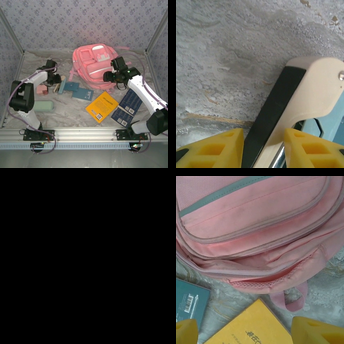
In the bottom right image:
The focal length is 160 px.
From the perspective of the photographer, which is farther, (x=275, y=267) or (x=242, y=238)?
(x=242, y=238)

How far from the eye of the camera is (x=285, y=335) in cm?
24.9

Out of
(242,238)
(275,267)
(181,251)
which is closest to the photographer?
(275,267)

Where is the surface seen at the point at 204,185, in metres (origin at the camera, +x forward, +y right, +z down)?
(0.219, -0.078, -0.105)

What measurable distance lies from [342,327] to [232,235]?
0.218m

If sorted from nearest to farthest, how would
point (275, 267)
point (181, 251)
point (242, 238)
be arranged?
point (275, 267)
point (242, 238)
point (181, 251)

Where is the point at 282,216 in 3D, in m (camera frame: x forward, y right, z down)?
(0.217, 0.029, -0.057)

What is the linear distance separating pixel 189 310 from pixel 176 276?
0.075 m

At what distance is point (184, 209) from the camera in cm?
22.3

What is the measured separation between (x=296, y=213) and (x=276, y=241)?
43mm

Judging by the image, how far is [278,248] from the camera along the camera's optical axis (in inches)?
8.77

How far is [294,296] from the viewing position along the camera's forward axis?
0.267 metres

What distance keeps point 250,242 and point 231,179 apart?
8.8 cm

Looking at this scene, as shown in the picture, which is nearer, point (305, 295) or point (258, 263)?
point (258, 263)

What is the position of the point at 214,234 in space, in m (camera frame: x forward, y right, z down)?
(0.224, -0.065, -0.036)

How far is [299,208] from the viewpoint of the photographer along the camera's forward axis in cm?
21.2

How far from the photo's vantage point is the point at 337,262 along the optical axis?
0.265 metres

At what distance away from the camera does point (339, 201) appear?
0.716ft

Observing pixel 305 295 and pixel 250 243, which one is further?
pixel 305 295

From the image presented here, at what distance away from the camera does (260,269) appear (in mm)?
204

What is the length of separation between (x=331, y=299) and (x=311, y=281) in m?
0.040

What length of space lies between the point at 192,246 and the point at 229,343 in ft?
0.557

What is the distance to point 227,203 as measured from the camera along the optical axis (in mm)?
216
